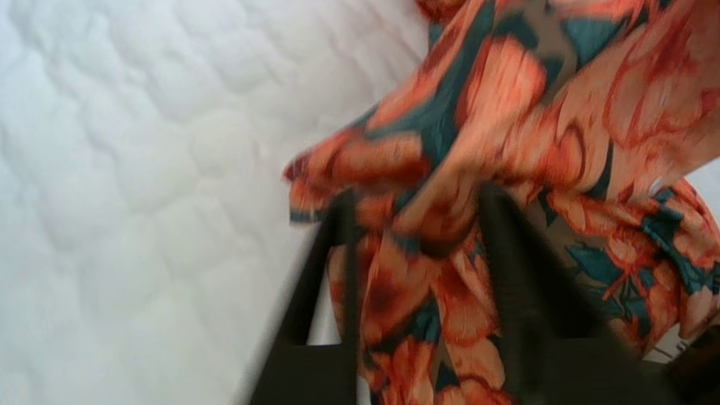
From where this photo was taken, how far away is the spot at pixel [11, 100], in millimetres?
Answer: approximately 449 mm
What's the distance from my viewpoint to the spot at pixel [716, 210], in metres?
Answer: approximately 0.492 m
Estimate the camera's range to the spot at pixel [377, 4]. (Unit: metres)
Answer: approximately 0.511 m
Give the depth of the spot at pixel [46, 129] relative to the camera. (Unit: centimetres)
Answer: approximately 44.3 cm
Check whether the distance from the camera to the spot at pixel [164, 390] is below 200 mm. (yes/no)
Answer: no
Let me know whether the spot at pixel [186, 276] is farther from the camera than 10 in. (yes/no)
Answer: yes
